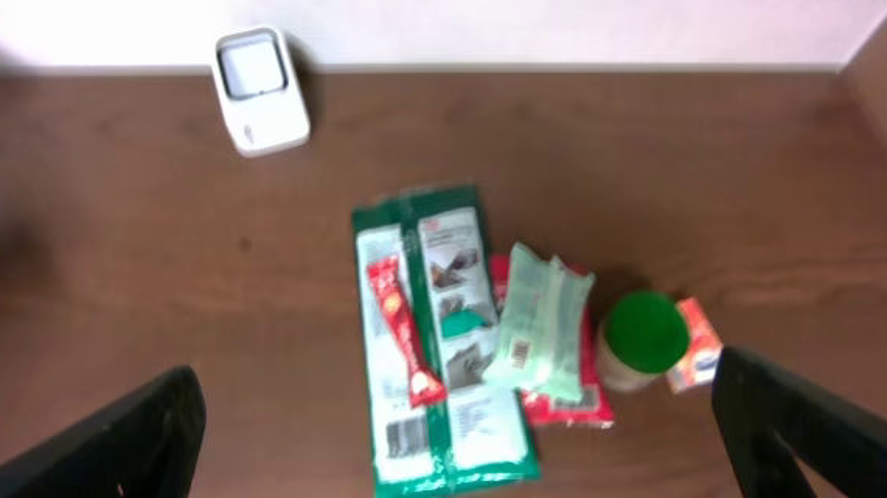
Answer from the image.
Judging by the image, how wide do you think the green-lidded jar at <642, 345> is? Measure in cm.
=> Roughly 8.3 cm
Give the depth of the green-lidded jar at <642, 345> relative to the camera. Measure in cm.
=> Roughly 41.3 cm
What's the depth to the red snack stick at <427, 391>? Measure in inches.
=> Roughly 17.3 in
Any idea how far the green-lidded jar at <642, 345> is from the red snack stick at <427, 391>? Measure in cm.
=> Roughly 18.5 cm
